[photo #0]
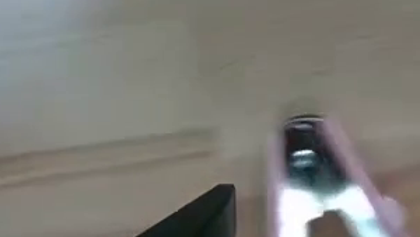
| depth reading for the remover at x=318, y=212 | 137 millimeters. |
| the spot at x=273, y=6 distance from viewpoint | 116 millimeters. |
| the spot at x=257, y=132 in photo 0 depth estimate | 133 millimeters. |
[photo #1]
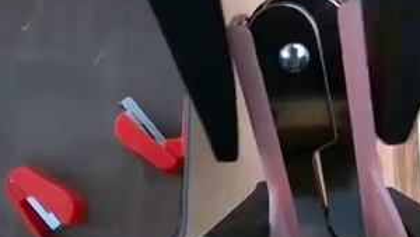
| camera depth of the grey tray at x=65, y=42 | 283 millimeters. |
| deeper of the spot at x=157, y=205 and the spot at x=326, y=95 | The spot at x=157, y=205. |
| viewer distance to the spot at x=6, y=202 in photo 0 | 152 millimeters. |
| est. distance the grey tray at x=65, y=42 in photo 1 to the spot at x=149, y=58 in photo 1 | 49 millimeters. |
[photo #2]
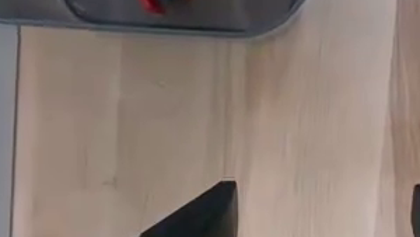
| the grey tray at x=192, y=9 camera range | 230 millimeters. |
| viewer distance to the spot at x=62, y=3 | 245 millimeters. |
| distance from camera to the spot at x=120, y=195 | 246 millimeters. |
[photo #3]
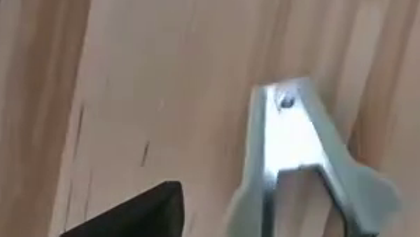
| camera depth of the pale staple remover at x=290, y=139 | 131 millimeters. |
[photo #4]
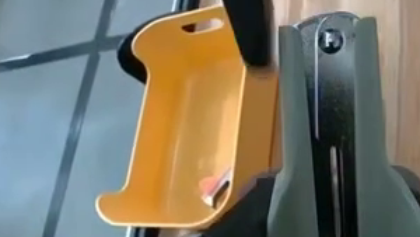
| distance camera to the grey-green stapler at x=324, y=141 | 89 millimeters. |
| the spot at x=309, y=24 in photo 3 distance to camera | 142 millimeters. |
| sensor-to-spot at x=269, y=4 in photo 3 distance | 140 millimeters. |
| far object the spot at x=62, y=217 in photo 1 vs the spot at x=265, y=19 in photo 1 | The spot at x=62, y=217 in photo 1. |
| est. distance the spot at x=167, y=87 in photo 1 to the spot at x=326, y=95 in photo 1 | 199 millimeters. |
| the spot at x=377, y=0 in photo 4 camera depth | 425 millimeters. |
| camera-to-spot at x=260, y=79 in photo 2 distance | 226 millimeters. |
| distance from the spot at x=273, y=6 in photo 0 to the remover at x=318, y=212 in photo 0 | 64 millimeters. |
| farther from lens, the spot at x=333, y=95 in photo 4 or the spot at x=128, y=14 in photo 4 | The spot at x=128, y=14 in photo 4. |
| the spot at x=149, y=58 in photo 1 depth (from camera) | 277 millimeters. |
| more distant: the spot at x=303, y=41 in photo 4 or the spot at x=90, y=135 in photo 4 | The spot at x=90, y=135 in photo 4. |
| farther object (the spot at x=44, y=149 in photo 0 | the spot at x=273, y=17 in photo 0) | The spot at x=44, y=149 in photo 0. |
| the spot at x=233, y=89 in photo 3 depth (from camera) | 144 millimeters. |
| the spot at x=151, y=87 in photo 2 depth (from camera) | 240 millimeters. |
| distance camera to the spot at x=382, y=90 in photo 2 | 212 millimeters. |
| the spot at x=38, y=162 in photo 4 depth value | 2105 millimeters. |
